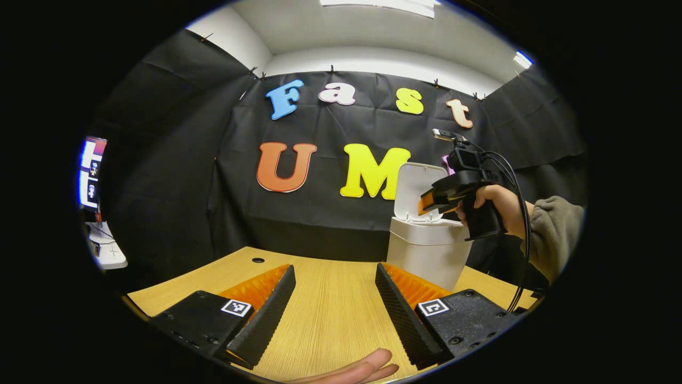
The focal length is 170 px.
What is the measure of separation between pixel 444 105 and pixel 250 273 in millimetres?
1413

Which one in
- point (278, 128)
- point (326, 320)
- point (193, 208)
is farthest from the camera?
point (278, 128)

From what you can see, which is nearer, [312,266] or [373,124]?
[312,266]

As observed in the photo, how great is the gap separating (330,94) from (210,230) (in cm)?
106.6

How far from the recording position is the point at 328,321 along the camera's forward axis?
0.898 ft

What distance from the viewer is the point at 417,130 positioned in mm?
813

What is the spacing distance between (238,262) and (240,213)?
279 millimetres

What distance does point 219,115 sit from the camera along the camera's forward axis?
0.637 m

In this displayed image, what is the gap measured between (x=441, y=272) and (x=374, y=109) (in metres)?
0.914

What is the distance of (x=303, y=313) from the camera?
0.297 metres

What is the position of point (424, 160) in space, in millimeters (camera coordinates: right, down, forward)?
(450, -212, 793)

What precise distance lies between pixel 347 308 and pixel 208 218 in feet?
2.472

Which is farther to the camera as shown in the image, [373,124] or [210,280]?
[373,124]

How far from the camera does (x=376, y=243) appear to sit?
723mm

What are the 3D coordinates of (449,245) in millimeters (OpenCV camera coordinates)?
(220, 111, 274)

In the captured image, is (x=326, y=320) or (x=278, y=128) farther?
(x=278, y=128)

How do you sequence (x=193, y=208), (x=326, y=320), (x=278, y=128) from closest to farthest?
(x=326, y=320) → (x=193, y=208) → (x=278, y=128)

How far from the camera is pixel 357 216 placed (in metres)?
0.746

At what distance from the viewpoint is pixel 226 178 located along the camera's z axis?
0.687 metres

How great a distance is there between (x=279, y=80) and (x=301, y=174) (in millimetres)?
795

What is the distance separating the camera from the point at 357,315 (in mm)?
306

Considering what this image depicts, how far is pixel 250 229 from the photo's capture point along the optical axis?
0.696 m

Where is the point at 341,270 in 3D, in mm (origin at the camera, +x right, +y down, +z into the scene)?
(9, 320, 592)
